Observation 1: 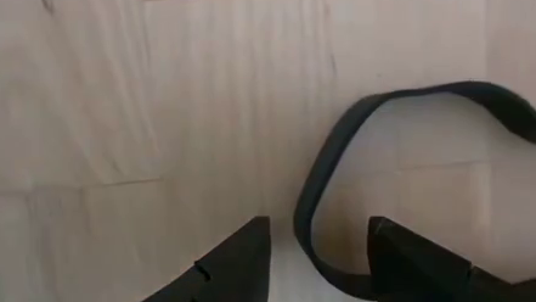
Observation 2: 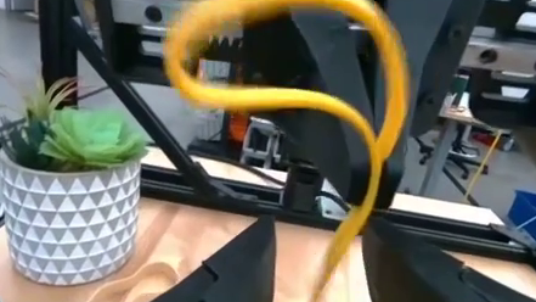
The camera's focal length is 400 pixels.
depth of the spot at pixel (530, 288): 514 mm
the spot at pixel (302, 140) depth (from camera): 110 mm
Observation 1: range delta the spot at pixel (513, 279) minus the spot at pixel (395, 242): 33 mm
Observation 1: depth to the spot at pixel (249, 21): 105 mm
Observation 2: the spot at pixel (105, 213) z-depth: 387 mm
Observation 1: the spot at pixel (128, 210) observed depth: 106 mm
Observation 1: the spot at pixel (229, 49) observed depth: 105 mm
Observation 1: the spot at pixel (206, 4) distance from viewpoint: 104 mm
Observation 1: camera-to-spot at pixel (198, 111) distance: 105 mm
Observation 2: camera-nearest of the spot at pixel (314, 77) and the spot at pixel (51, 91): the spot at pixel (314, 77)
